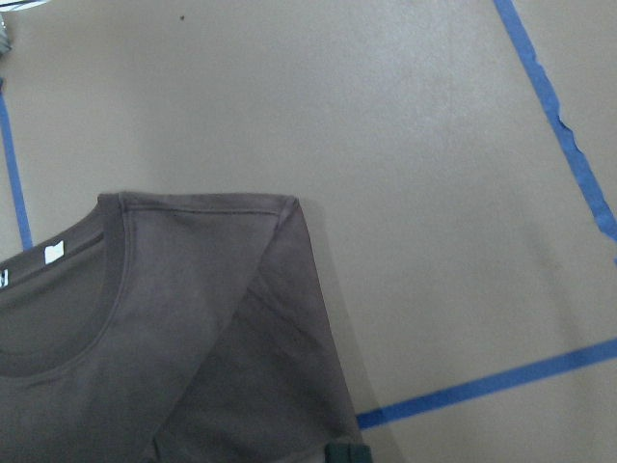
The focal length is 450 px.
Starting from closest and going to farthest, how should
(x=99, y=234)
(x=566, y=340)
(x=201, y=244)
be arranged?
1. (x=566, y=340)
2. (x=201, y=244)
3. (x=99, y=234)

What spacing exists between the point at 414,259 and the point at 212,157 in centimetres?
16.4

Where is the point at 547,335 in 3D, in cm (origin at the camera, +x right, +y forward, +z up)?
(13.9, 26.1, -6.2)

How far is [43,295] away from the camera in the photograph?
1.166ft

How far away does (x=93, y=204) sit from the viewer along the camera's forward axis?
0.355 meters

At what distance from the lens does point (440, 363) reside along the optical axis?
0.273m

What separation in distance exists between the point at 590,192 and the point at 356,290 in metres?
0.153

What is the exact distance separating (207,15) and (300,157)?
14.4cm

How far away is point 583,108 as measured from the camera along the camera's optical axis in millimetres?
272

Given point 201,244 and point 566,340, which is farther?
point 201,244

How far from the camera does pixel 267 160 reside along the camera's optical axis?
12.67 inches

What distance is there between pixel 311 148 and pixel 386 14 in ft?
0.351

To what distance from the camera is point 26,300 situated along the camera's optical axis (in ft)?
1.178

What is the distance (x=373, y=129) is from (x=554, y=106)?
0.369 feet

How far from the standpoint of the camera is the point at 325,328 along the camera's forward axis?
11.45 inches

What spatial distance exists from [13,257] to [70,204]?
6.7cm

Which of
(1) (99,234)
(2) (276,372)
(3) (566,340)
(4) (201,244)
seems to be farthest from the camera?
(1) (99,234)

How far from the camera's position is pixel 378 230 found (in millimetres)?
295

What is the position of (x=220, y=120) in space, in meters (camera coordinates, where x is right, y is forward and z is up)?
(-0.067, 0.336, 0.083)

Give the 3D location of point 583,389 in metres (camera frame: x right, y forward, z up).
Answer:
(0.156, 0.252, -0.090)

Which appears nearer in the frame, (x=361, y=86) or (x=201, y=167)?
(x=361, y=86)

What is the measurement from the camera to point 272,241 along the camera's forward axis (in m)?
0.310
